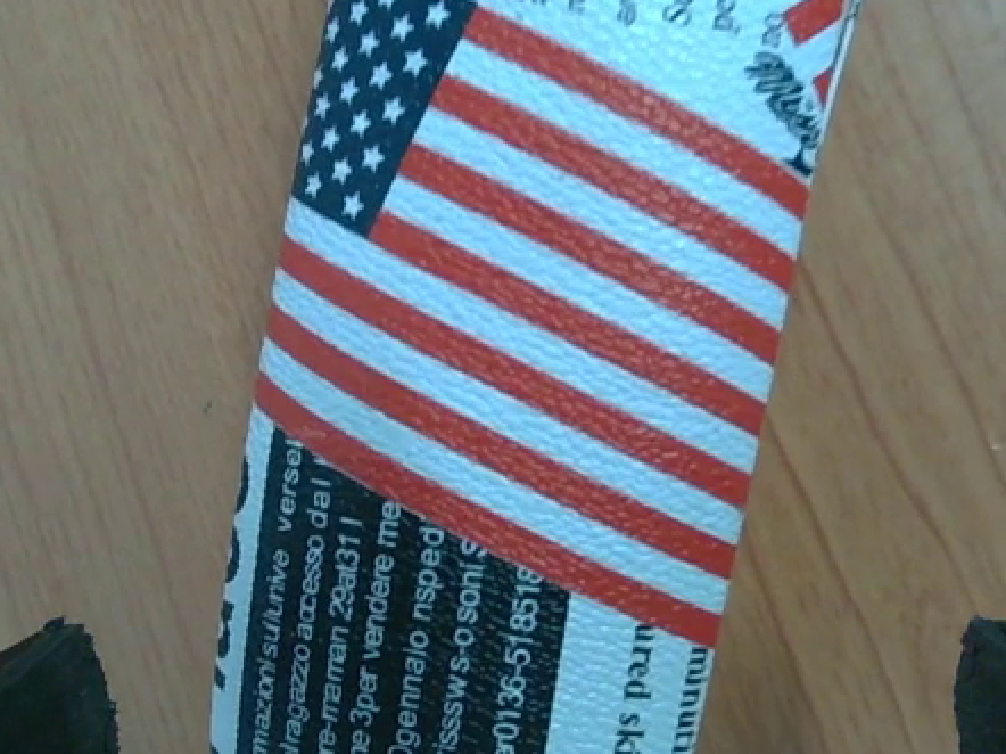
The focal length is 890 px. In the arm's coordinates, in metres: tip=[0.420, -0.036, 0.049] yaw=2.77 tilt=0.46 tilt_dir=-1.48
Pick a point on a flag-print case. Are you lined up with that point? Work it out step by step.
Flag-print case: pixel (592, 12)
Spot straight below the gripper: (530, 678)
Offset right in the picture ≈ 0.007 m
Offset up in the picture ≈ 0.070 m
Picture right, in the arm's axes = (cos(yaw), sin(yaw)) = (cos(2.77), sin(2.77)) = (-0.932, 0.363)
Picture up, in the arm's axes = (-sin(yaw), cos(yaw)) = (-0.363, -0.932)
Move = offset right × picture right + offset up × picture up = 0.007 × (-0.932, 0.363) + 0.070 × (-0.363, -0.932) = (-0.032, -0.063) m
New position = tip + move = (0.420, -0.036) + (-0.032, -0.063) = (0.388, -0.099) m
Distance to move = √((-0.032)² + (-0.063)²) = 0.071 m
Lined up (within 0.02 m)? 0.071 ≥ 0.02, so no
